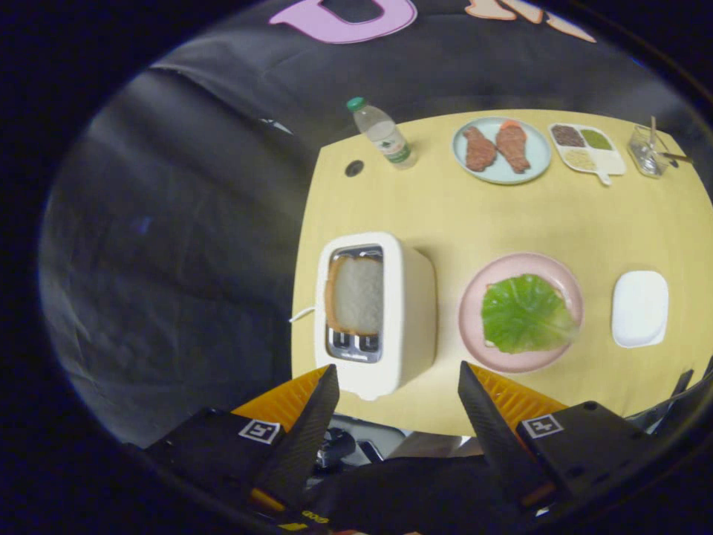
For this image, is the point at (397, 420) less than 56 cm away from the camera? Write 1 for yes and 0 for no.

1

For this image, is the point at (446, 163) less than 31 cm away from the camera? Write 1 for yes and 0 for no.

0

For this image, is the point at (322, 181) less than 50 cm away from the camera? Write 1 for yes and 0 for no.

0

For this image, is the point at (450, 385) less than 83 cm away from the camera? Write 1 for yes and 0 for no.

1

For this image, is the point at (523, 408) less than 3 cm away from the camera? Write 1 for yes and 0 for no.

0

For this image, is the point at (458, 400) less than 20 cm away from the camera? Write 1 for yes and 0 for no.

0

